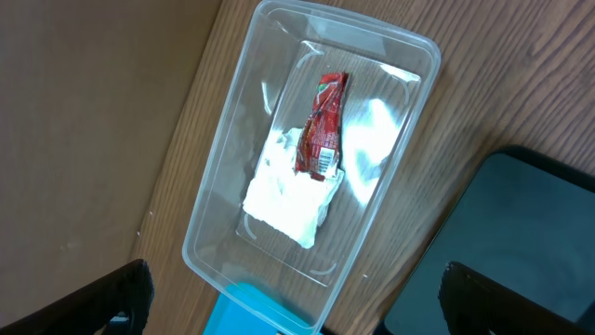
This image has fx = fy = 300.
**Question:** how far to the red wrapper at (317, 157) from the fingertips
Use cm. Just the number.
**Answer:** 27

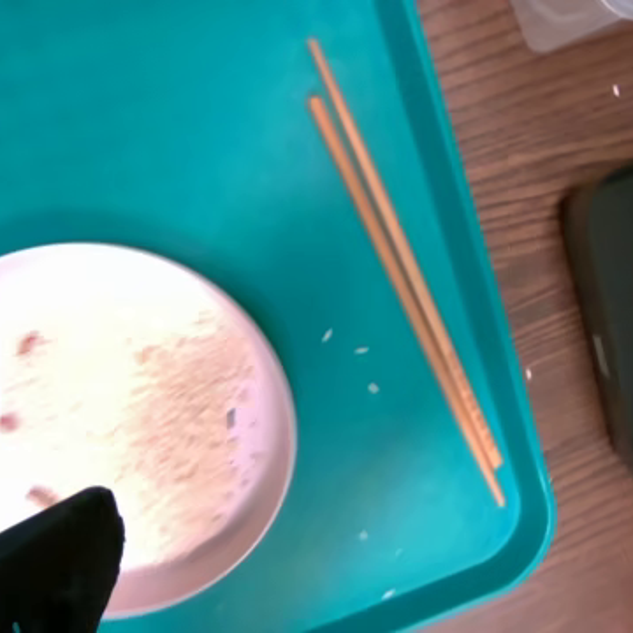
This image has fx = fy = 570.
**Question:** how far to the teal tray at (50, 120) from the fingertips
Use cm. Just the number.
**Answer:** 26

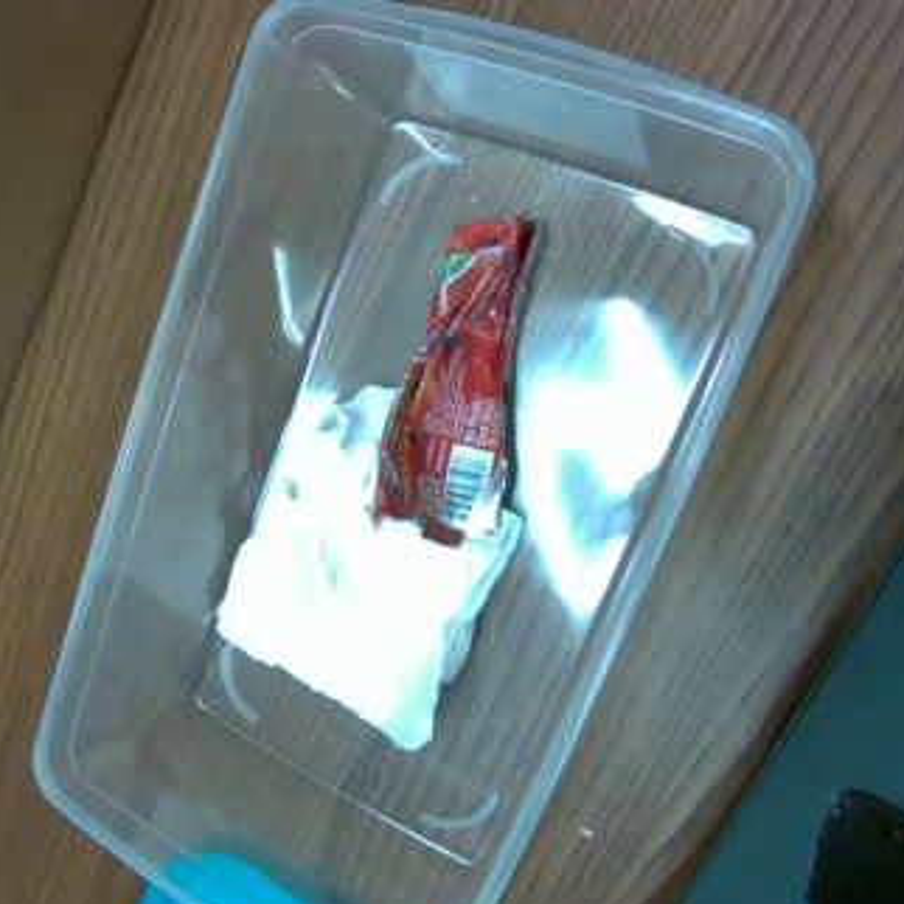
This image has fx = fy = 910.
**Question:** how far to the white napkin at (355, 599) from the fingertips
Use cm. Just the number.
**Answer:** 29

